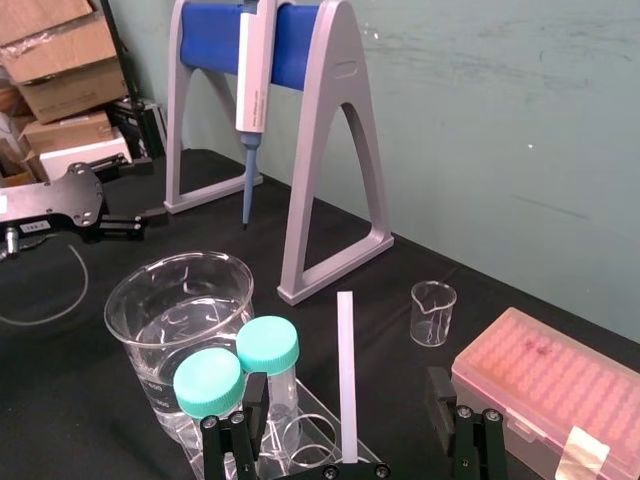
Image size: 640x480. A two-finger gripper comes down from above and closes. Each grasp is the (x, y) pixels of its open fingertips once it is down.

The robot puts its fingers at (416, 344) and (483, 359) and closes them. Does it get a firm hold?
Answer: No

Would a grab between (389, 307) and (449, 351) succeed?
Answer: Yes

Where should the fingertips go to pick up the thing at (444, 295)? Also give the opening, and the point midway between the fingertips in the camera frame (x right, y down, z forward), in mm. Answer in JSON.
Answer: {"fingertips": [[397, 312], [463, 325]], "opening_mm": 60, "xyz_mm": [98, 68, 366]}

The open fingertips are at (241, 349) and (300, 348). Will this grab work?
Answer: No

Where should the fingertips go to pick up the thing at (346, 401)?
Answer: [[314, 372], [378, 371]]

